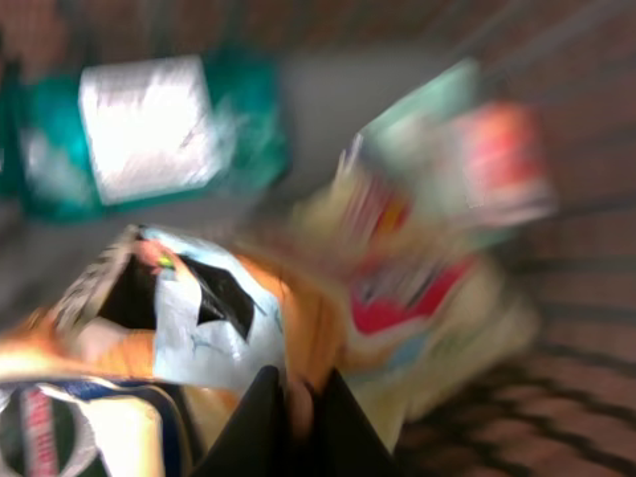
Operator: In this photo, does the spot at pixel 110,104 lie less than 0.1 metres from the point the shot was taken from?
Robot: no
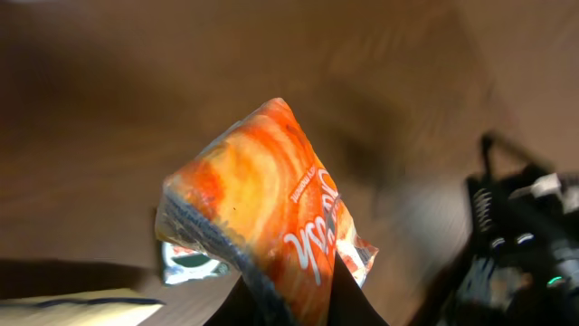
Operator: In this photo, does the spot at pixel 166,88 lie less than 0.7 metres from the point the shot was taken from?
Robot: yes
